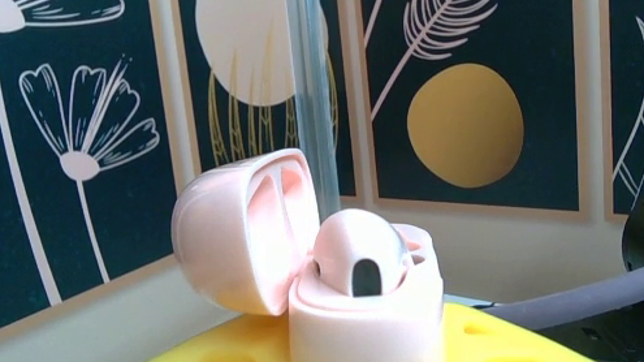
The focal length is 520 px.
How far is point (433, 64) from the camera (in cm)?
75.3
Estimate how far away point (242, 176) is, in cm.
7.2
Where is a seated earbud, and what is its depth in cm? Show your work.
Pixel: (362, 258)
Opposite edges: (320, 229), (400, 281)
Size in the image = √((400 − 320)² + (281 − 229)²) = 95 px
True size ≈ 1.3 cm
Depth = focal length × true size ÷ size in the image = 520 × 1.3 ÷ 95 = 7.1 cm
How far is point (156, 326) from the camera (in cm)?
62.1
